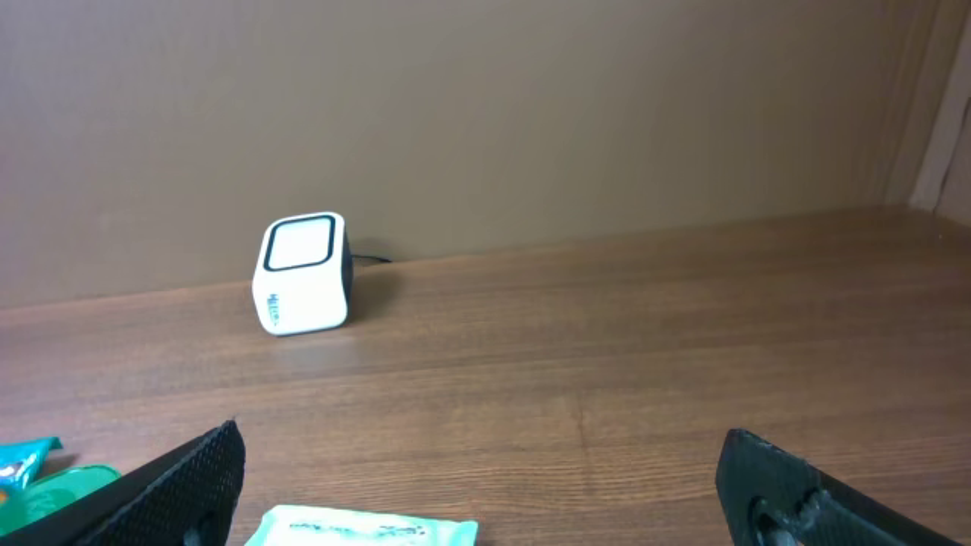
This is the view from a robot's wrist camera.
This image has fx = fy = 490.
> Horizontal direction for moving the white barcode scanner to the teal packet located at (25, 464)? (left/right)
left
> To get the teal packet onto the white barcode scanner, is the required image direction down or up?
up
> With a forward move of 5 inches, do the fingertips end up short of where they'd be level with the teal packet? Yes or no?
yes
